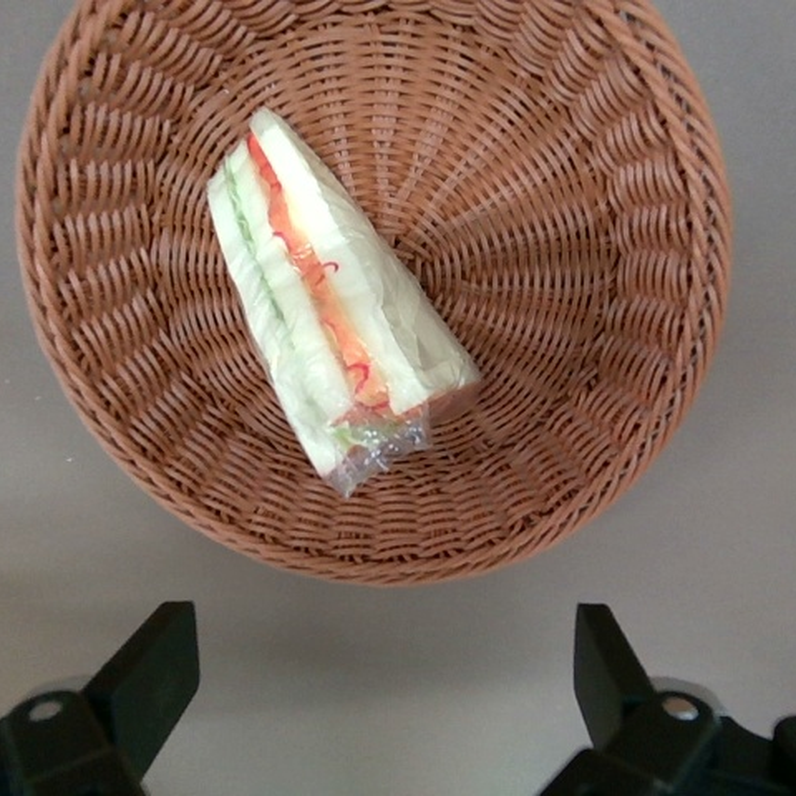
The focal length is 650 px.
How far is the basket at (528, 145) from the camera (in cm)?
27.0
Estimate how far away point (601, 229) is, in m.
0.29
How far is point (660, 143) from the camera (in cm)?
24.8
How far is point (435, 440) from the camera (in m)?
0.34
